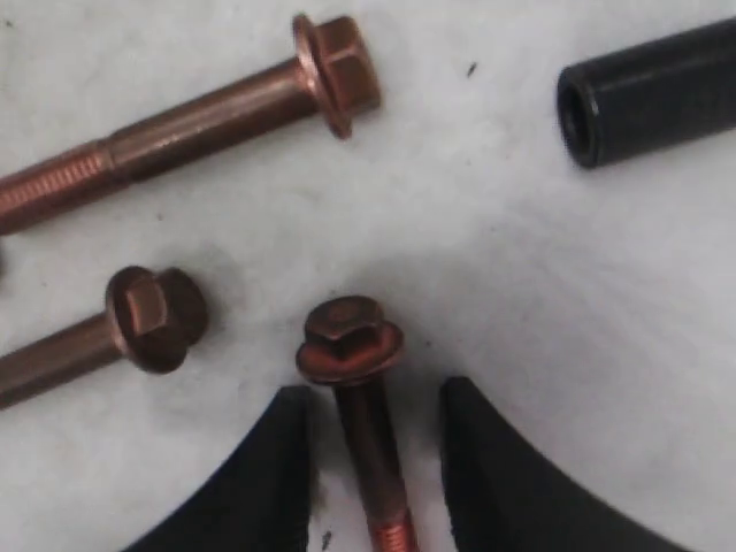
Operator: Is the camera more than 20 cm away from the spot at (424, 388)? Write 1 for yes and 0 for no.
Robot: 0
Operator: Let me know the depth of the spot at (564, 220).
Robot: 10.2 cm
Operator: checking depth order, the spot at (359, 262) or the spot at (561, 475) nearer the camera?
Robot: The spot at (561, 475)
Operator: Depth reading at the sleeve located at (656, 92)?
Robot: 8.7 cm
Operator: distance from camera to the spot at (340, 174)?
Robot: 10.0 cm
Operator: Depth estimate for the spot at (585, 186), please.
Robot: 10.0 cm
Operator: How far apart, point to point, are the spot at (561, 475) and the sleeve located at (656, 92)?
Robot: 5.9 cm
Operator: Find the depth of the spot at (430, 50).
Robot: 9.5 cm
